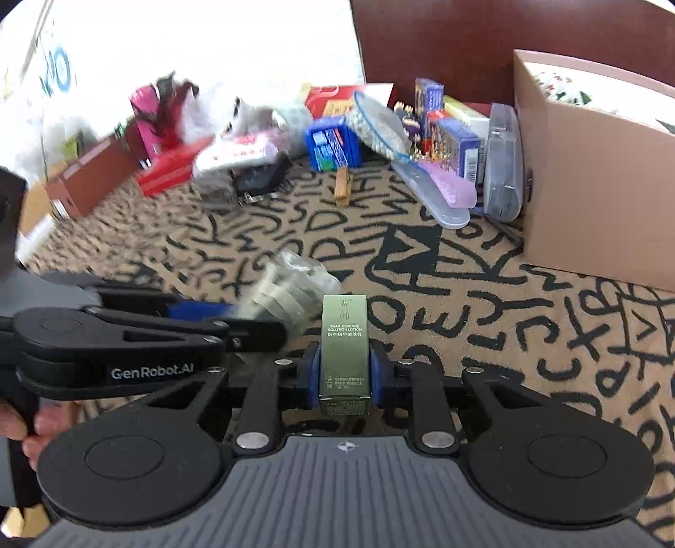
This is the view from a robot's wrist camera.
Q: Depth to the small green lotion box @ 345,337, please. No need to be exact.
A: It's 13 centimetres away.
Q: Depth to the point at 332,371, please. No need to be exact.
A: It's 12 centimetres away.
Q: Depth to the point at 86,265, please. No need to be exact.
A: It's 34 centimetres away.
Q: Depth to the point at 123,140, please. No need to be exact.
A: It's 52 centimetres away.
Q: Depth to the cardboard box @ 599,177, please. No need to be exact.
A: It's 13 centimetres away.
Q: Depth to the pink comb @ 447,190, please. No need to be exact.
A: It's 25 centimetres away.
